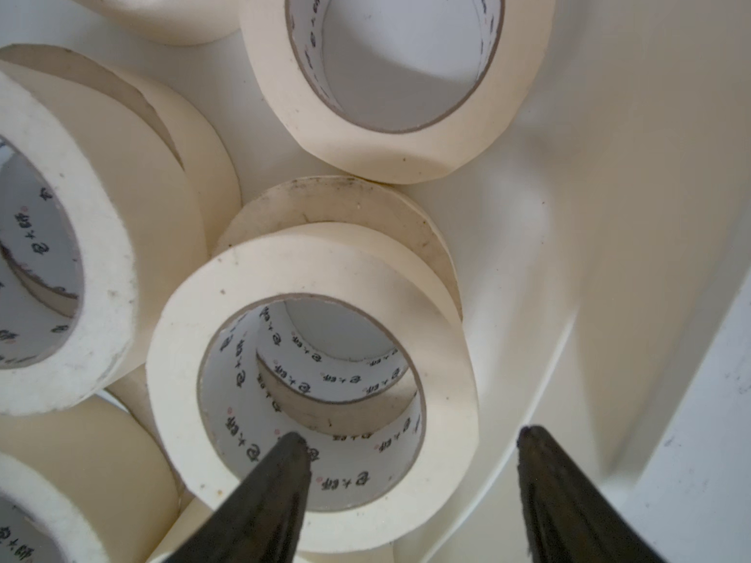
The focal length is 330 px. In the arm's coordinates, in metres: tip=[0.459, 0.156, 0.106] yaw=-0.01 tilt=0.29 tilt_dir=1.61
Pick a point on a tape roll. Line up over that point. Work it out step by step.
Tape roll: pixel (98, 172)
Going straight down, the gripper lands at: (408, 336)
Gap right in the picture ≈ -0.094 m
Gap up in the picture ≈ 0.075 m
Picture right, in the arm's axes = (cos(yaw), sin(yaw)) = (cos(-0.01), sin(-0.01)) = (1.000, -0.010)
Picture up, in the arm's axes = (-sin(yaw), cos(yaw)) = (0.010, 1.000)
Move = gap right · picture right + gap up · picture up = -0.094 · (1.000, -0.010) + 0.075 · (0.010, 1.000) = (-0.093, 0.076) m
Target = tip + move = (0.459, 0.156) + (-0.093, 0.076) = (0.366, 0.232) m
Length of the move = √((-0.093)² + 0.076²) = 0.120 m
Already lined up (within 0.02 m)? 0.120 ≥ 0.02, so no
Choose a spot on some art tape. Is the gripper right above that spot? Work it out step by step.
Art tape: pixel (179, 13)
Going straight down, the gripper lands at: (408, 336)
Gap right in the picture ≈ -0.091 m
Gap up in the picture ≈ 0.135 m
Picture right, in the arm's axes = (cos(yaw), sin(yaw)) = (cos(-0.01), sin(-0.01)) = (1.000, -0.010)
Picture up, in the arm's axes = (-sin(yaw), cos(yaw)) = (0.010, 1.000)
Move = gap right · picture right + gap up · picture up = -0.091 · (1.000, -0.010) + 0.135 · (0.010, 1.000) = (-0.090, 0.136) m
Target = tip + move = (0.459, 0.156) + (-0.090, 0.136) = (0.369, 0.292) m
Length of the move = √((-0.090)² + 0.136²) = 0.163 m
Lined up (within 0.02 m)? 0.163 ≥ 0.02, so no
